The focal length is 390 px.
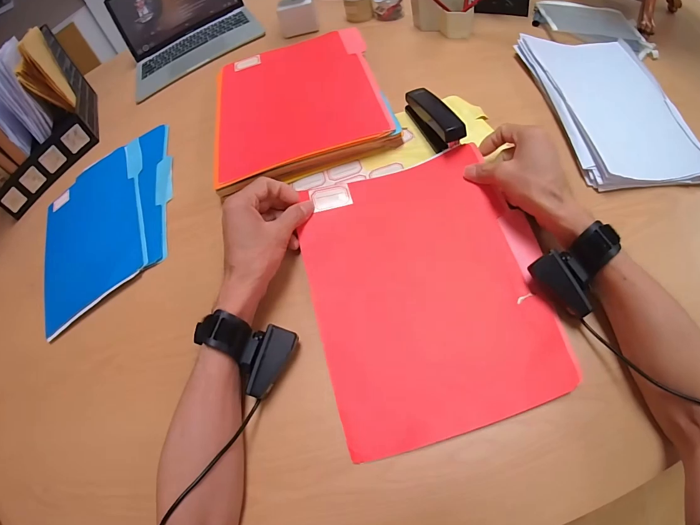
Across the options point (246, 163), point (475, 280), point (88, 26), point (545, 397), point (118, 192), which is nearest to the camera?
point (545, 397)

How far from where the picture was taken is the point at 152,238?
47.3 cm

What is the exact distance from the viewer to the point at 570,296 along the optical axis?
1.040 feet

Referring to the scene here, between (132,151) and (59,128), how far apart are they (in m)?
0.21

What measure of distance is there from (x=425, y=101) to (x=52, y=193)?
0.70m

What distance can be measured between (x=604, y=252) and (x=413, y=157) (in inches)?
9.82

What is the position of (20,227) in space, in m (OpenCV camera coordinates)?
(-0.676, -0.076, 0.569)

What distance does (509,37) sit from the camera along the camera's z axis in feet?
1.78

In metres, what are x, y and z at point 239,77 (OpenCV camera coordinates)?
(-0.183, -0.301, 0.558)

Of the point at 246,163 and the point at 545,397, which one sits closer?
the point at 545,397

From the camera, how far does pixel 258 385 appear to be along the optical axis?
1.091 ft

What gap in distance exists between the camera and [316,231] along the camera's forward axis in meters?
0.42

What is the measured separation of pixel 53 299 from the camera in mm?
461

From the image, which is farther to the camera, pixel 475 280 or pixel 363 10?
pixel 363 10

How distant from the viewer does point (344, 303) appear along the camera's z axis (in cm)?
38.1

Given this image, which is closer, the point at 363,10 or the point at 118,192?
the point at 118,192

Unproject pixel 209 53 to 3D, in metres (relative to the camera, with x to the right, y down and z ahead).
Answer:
(-0.294, -0.429, 0.671)

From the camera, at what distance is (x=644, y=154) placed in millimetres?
360

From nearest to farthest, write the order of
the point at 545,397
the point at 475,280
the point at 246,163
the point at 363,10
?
the point at 545,397, the point at 475,280, the point at 246,163, the point at 363,10

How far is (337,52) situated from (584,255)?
0.46m

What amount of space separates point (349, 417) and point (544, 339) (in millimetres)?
196

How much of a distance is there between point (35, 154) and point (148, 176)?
0.32m

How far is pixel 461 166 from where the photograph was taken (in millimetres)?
423
